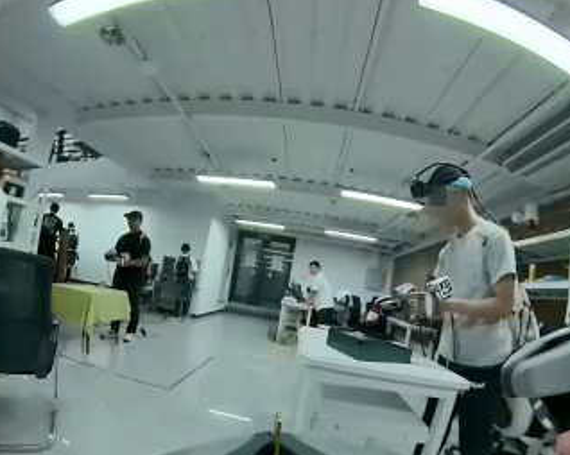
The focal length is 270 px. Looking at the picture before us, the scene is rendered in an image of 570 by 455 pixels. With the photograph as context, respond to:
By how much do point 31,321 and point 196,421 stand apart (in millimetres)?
1231

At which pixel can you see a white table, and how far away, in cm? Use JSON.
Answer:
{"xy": [386, 373], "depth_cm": 77.3}

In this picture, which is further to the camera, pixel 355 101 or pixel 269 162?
pixel 269 162

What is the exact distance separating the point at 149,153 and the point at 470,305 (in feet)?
16.399

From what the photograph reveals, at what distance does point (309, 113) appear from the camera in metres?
2.980

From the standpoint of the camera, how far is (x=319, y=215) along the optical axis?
16.756 ft

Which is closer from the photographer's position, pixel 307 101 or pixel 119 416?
pixel 119 416

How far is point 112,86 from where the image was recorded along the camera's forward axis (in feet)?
9.380

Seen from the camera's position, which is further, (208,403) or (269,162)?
(269,162)

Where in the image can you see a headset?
(427, 185)

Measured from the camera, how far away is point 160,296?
4916mm

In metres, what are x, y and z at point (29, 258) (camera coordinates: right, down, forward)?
(-1.096, 0.062, 0.901)

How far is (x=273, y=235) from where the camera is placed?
5209 mm

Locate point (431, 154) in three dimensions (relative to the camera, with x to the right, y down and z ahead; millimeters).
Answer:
(1864, -1006, 3399)

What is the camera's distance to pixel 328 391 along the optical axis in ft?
3.412

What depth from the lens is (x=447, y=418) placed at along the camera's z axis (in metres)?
0.726

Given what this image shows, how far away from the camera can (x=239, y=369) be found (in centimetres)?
272.6

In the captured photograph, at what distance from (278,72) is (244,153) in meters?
1.844

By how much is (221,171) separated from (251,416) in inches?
168.93
